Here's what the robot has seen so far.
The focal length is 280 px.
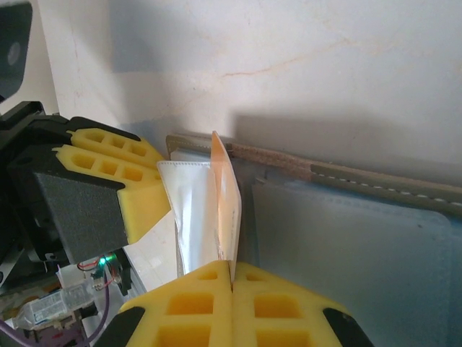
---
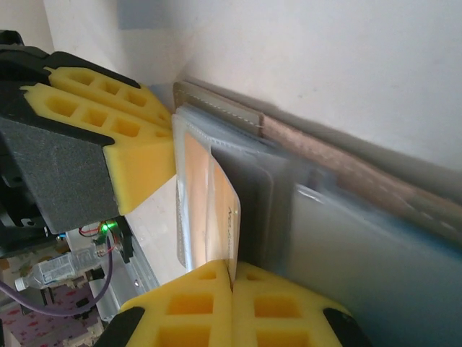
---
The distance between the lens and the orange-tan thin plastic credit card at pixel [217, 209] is 93 millimetres.
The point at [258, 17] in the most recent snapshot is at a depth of 76 millimetres.
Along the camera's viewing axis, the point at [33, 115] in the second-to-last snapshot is 164 millimetres out.
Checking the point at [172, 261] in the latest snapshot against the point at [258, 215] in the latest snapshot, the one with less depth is the point at [258, 215] in the latest snapshot.
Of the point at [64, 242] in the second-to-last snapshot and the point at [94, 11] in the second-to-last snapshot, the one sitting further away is the point at [94, 11] in the second-to-last snapshot.
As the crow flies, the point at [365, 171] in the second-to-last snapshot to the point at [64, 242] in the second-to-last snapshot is 138 millimetres.
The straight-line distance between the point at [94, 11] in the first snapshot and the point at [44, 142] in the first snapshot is 134 millimetres.
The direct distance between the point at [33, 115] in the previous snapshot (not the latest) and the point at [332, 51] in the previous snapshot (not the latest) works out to 167 millimetres.
